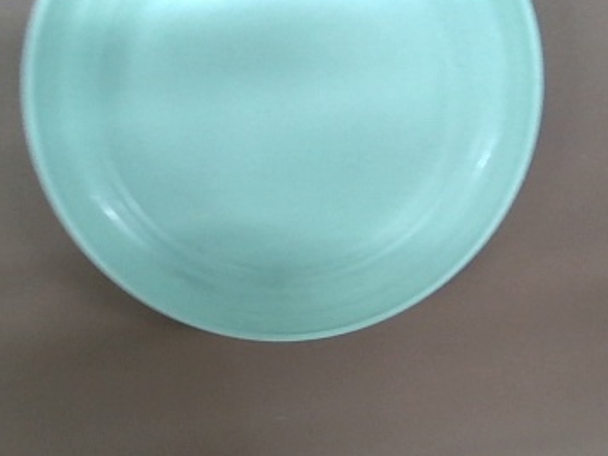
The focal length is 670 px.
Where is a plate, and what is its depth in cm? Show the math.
Location: (283, 71)
Edge pixels: (23, 83), (542, 83)
Size in the image = 542 - 23 = 519 px
True size ≈ 19.6 cm
Depth = focal length · true size / size in the image = 670 · 19.6 / 519 = 25.3 cm
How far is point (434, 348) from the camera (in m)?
0.333
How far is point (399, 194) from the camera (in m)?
0.293
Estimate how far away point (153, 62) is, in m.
0.260
